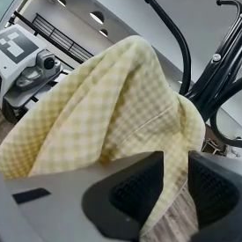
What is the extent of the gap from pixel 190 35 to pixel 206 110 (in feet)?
11.74

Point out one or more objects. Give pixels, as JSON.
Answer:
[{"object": "garment", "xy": [112, 102]}]

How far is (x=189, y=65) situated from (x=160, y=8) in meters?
0.13

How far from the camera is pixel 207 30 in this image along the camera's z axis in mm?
2278

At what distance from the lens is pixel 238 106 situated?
3476 millimetres

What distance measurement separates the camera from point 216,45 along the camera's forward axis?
2461mm

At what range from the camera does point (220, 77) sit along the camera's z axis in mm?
126

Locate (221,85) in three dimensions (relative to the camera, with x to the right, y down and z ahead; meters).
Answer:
(0.122, -0.040, 0.128)

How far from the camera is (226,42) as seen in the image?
0.403 ft

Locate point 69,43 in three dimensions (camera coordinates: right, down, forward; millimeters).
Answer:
(-2895, -3733, 6483)

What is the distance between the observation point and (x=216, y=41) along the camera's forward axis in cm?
238.6

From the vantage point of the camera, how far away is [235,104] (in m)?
3.43

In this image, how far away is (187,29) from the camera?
2.48 meters

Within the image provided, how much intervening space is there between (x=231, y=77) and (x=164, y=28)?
3.23 metres

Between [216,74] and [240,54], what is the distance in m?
0.05
